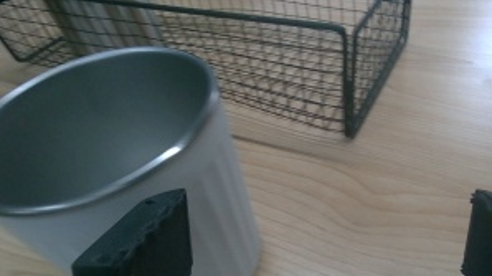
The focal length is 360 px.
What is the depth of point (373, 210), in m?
0.207
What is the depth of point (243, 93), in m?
0.298
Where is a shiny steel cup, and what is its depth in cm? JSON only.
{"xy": [106, 134], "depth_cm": 16.7}
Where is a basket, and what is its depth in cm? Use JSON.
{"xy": [301, 48], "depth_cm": 33.4}
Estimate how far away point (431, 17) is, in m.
0.353
